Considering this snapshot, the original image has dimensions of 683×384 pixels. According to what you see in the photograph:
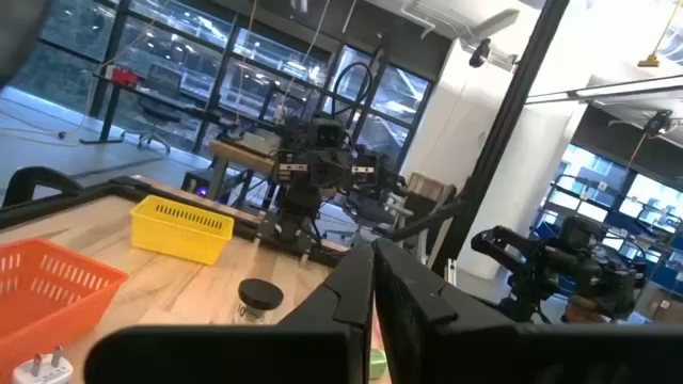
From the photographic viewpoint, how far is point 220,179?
2.08m

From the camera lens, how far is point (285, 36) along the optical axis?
3.90 meters

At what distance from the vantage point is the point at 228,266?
59.0 centimetres

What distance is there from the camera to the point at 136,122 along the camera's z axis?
4019 mm

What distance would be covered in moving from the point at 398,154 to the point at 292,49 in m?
1.73

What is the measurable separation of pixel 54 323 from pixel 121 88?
4.52 metres

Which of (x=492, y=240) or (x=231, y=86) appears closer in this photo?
(x=492, y=240)

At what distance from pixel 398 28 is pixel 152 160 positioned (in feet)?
10.43

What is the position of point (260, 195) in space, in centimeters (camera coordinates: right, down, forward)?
(-82.4, 0.3, 344.6)

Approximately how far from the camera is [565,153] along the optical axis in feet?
13.22

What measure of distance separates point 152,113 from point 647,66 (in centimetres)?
503.4

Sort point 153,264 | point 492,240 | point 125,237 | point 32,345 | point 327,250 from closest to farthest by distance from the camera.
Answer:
point 32,345
point 153,264
point 125,237
point 327,250
point 492,240

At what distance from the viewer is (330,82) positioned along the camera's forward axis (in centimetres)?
398.6

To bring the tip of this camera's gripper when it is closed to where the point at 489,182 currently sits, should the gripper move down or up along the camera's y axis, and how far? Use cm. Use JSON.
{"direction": "up", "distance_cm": 4.7}

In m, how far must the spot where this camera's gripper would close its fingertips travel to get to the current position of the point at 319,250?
0.67

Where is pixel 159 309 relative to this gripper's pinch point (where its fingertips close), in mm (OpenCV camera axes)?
(-234, 120, 307)

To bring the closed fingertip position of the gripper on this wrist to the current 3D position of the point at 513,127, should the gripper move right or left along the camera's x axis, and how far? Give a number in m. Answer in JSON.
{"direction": "right", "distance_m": 0.354}

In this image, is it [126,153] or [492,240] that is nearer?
[492,240]

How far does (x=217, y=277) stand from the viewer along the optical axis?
53.9 centimetres

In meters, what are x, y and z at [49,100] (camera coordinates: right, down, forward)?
(-3.465, -1.116, 4.028)

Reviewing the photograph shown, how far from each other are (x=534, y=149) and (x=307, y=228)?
4076 mm

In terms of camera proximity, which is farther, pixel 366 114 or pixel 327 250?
pixel 366 114

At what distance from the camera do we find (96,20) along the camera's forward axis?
3875 millimetres

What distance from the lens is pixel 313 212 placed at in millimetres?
752

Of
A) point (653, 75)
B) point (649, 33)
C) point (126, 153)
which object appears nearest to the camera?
point (649, 33)

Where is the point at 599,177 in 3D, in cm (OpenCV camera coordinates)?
(302.7, -21.2, 405.2)

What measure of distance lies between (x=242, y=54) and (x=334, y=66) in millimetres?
1054
